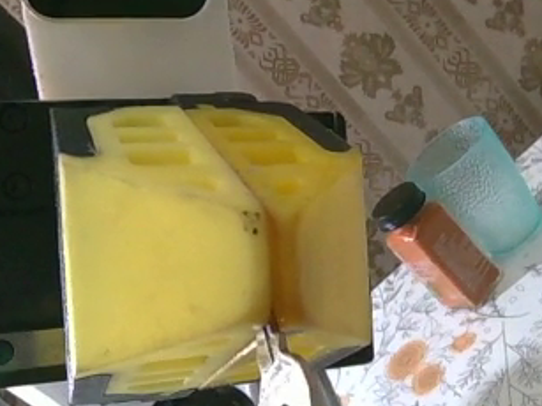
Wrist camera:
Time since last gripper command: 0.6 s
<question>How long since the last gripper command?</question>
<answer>0.6 seconds.</answer>
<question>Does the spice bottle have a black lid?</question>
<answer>Yes, its lid is black.</answer>
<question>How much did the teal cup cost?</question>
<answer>Can't tell from a photo.</answer>
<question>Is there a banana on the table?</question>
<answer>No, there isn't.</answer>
<question>Under 500mm from the camera, the spot at (378, 129)?</question>
<answer>No.</answer>
